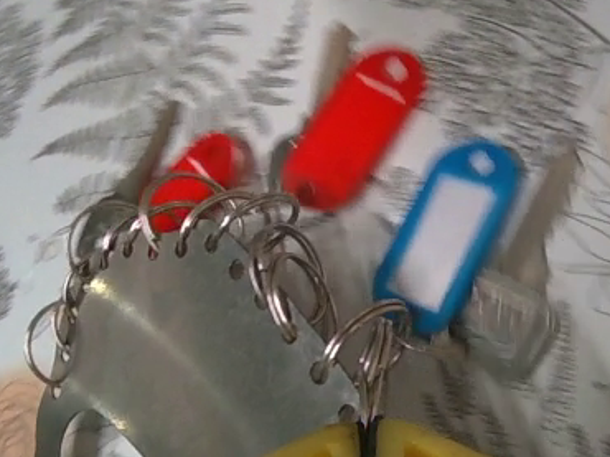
Of the red key seen at [218, 155] and the silver key seen at [508, 324], the lower depth value goes to the silver key.
The actual length of the red-headed key seen at [343, 142] is close to 4.7 cm.
